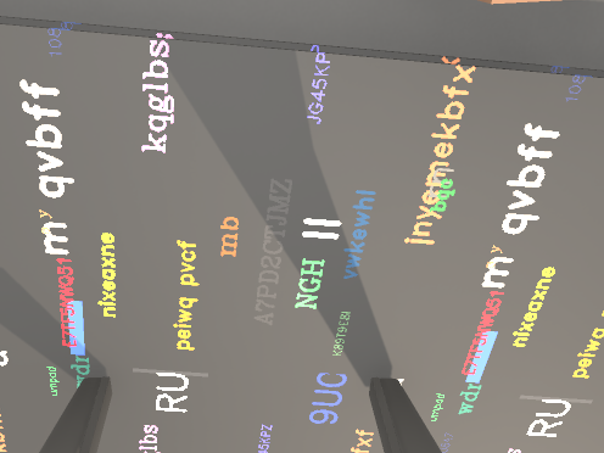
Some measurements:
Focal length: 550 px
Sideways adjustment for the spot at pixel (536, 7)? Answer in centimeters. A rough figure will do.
I'd say 6 cm right.
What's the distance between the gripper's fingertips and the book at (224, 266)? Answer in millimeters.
It measures 35 mm.
